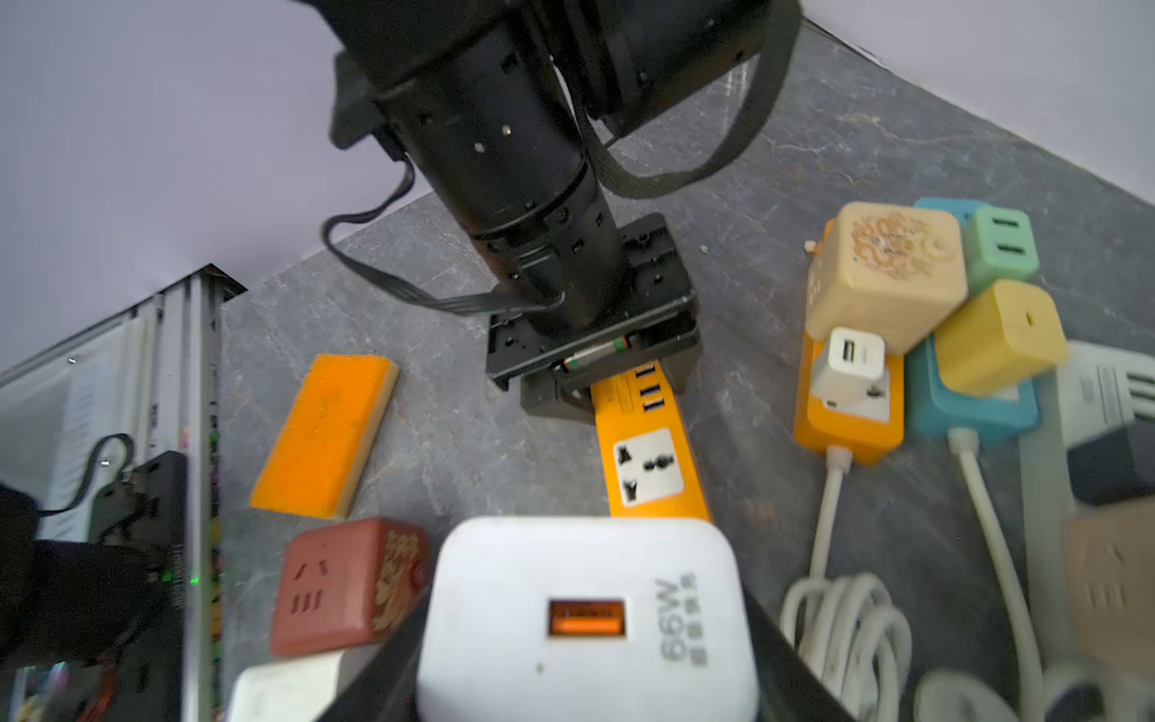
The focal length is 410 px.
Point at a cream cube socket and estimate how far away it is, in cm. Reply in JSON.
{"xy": [888, 269], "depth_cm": 20.1}
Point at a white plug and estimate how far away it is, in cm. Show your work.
Location: (848, 369)
Edge pixels: (840, 406), (856, 330)
Apparent size = √((856 − 840)² + (406 − 330)²) = 78 px
Real size ≈ 4.2 cm
Depth = focal length × real size / apparent size = 410 × 4.2 / 78 = 22.1 cm
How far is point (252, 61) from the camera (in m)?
0.340
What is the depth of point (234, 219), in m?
0.423
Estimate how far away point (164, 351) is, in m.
0.411
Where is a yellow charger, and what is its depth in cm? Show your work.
Location: (647, 459)
Edge pixels: (603, 464), (687, 440)
Apparent size = √((687 − 603)² + (464 − 440)²) = 87 px
Real size ≈ 4.3 cm
Depth = focal length × real size / apparent size = 410 × 4.3 / 87 = 20.3 cm
